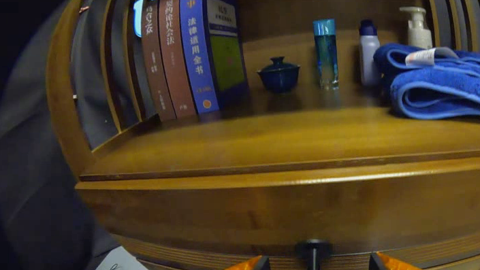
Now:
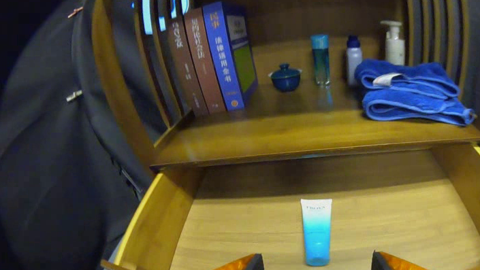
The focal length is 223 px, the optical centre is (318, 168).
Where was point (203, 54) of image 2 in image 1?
[173, 39]
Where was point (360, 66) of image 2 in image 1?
[381, 47]
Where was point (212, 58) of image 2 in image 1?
[182, 45]
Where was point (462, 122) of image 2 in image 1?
out of view
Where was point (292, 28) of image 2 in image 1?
[291, 19]
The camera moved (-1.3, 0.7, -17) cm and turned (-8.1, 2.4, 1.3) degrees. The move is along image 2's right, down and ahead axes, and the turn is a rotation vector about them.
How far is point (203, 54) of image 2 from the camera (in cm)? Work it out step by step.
Same point in image 1: (173, 39)
Lens distortion: too large to triangulate
Estimated depth ≈ 37.6 cm
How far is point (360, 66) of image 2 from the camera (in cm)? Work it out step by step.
Same point in image 1: (381, 47)
Lens distortion: too large to triangulate
Estimated depth ≈ 40.2 cm
